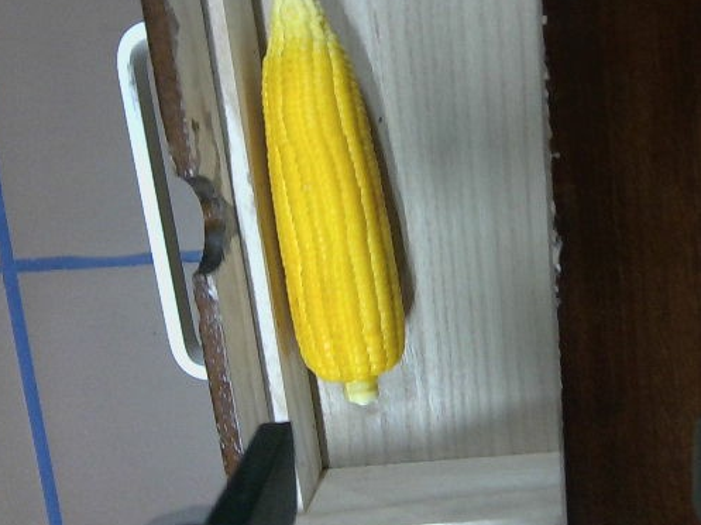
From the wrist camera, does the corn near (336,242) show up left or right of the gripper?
Left.
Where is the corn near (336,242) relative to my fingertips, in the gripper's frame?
2.2 inches to the left; 1.0 inches up; 4.9 inches forward.
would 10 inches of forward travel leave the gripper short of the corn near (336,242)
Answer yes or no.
No.
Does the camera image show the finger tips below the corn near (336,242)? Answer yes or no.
Yes.
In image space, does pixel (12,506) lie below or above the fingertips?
Below.
